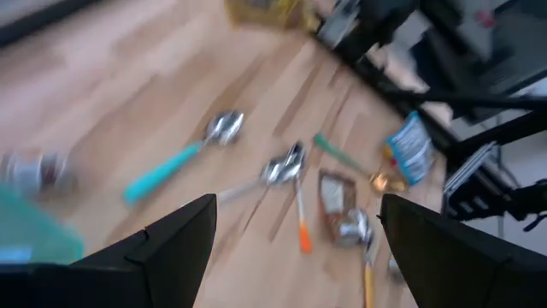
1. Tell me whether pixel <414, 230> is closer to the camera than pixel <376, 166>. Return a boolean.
true
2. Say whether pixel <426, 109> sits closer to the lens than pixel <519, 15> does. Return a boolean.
true
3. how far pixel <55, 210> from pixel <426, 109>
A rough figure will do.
Straight line: 75 cm.
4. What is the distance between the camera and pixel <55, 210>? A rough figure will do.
29 cm, roughly.
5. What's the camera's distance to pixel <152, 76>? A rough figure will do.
It's 40 cm away.
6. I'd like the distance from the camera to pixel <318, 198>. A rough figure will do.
Depth: 46 cm.
